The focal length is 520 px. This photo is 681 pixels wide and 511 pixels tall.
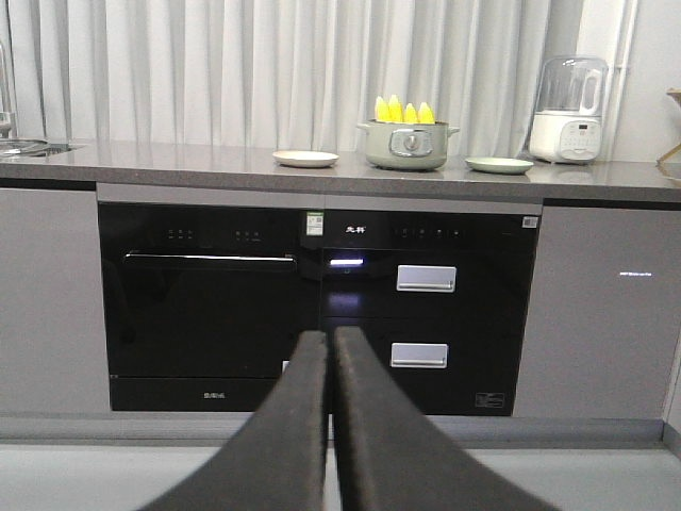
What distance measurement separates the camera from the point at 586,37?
1.931 m

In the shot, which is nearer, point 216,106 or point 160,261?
point 160,261

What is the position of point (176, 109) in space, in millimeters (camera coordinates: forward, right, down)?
(1946, -564, -462)

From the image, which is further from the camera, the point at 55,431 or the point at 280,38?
the point at 280,38

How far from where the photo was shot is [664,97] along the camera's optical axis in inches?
77.67

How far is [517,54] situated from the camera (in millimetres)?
1926

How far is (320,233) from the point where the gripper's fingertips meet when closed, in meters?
1.296

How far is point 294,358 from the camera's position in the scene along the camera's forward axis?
10.0 cm

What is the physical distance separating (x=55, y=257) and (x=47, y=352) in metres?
0.283

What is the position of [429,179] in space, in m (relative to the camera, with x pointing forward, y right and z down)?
(1.383, 0.264, -0.144)

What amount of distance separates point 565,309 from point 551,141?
0.626 m

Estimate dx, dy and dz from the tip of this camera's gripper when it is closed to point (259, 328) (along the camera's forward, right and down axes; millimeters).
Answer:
(1354, -196, 234)

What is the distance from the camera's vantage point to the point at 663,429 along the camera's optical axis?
64.40 inches

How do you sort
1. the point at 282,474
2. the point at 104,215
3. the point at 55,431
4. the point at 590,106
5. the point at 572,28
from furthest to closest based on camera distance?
the point at 572,28, the point at 590,106, the point at 55,431, the point at 104,215, the point at 282,474

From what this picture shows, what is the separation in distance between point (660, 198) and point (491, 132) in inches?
27.61

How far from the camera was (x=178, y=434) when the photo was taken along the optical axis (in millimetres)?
1554

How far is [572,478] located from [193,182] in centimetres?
132.3

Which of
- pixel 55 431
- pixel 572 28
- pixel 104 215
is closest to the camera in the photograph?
pixel 104 215

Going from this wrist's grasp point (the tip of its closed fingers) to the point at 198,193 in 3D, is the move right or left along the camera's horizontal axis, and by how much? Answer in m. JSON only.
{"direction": "left", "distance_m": 0.340}

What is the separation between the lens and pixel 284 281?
4.737 feet

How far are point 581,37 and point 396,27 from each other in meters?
0.689

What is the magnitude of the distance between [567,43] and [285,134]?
1.093 m

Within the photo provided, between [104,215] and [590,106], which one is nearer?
[104,215]

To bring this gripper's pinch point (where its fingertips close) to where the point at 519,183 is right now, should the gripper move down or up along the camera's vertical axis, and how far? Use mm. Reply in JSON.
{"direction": "up", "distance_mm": 163}

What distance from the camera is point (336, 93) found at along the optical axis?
1932 mm

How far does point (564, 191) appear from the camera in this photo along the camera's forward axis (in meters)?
1.400

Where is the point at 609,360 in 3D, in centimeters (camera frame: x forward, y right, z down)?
(155.0, 81.8, 36.8)
